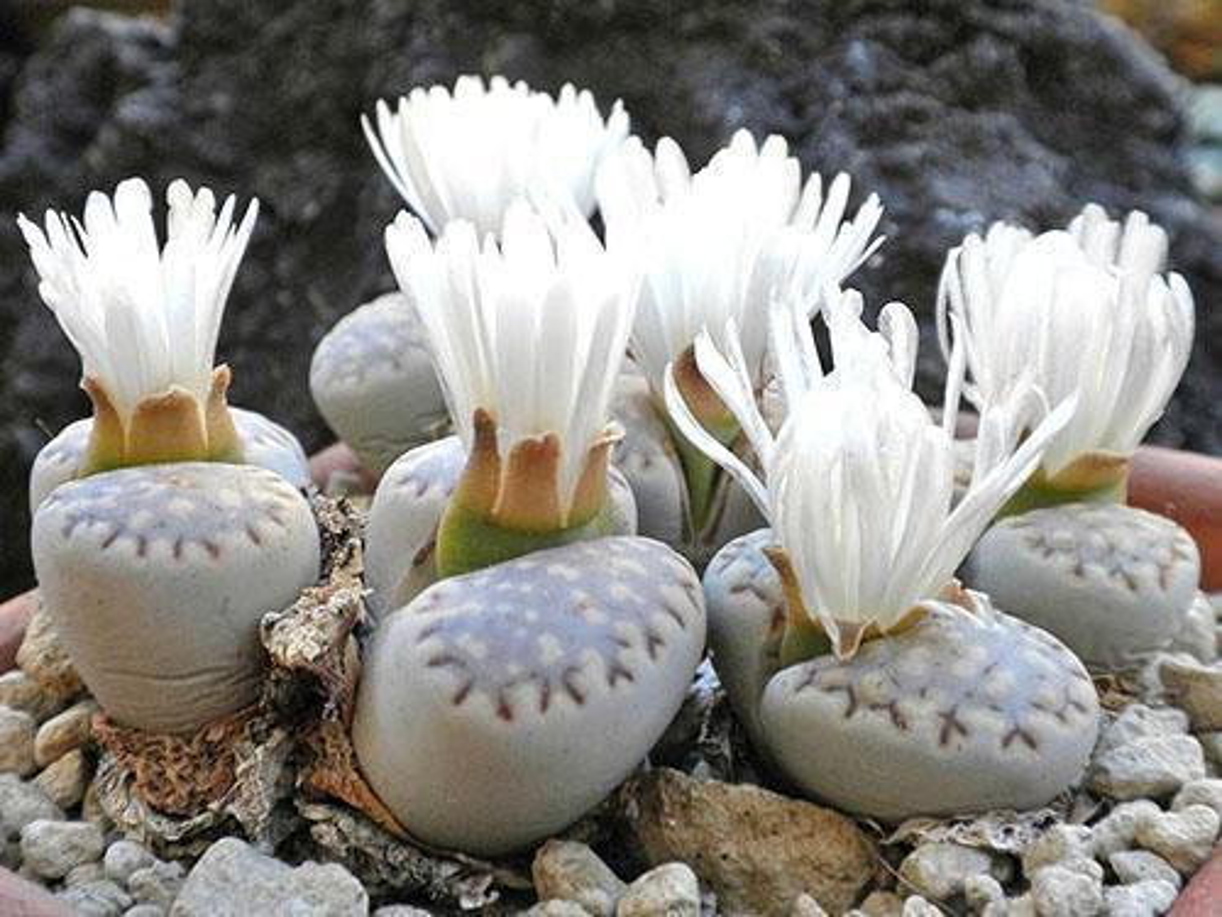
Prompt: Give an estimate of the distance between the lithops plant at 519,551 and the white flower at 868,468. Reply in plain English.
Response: Measured in 3D, the distance from the lithops plant at 519,551 to the white flower at 868,468 is 2.8 cm.

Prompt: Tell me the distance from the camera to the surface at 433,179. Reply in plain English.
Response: From the lens, the surface at 433,179 is about 24.7 cm away.

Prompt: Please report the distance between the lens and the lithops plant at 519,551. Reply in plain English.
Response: Along the camera's viewing axis, the lithops plant at 519,551 is 20.3 cm out.

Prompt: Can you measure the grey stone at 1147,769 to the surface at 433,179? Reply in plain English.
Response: Going straight from the grey stone at 1147,769 to the surface at 433,179 covers 8.6 cm.

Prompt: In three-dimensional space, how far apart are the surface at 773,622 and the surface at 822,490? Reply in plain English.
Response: The direct distance between the surface at 773,622 and the surface at 822,490 works out to 1.5 cm.

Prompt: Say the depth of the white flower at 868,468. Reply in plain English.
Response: The estimated depth of the white flower at 868,468 from the camera is 19.6 cm.

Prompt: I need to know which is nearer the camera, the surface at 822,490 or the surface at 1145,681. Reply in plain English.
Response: Of the surface at 1145,681 and the surface at 822,490, the one nearer the lens is the surface at 822,490.

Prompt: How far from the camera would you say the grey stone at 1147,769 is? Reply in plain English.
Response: The z-distance from the camera to the grey stone at 1147,769 is 21.6 cm.

